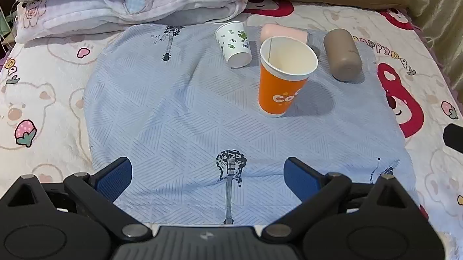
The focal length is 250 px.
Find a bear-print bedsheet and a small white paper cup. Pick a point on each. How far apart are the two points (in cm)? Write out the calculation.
Bear-print bedsheet: pixel (22, 104), depth ≈ 48.3 cm
Small white paper cup: pixel (234, 47), depth ≈ 48.2 cm
Difference in the image plane ≈ 52.4 cm
Depth difference = 48.3 - 48.2 = 0.1 cm
Total distance = sqrt(difference in the image plane^2 + depth difference^2) = sqrt(52.4^2 + 0.1^2) = 52.4 cm
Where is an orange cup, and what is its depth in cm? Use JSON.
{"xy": [284, 79], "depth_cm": 34.7}
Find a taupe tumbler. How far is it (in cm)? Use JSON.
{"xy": [342, 55], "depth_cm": 45.5}
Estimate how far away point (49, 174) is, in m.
0.384
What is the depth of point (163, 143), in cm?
42.1
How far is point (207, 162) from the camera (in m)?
0.402
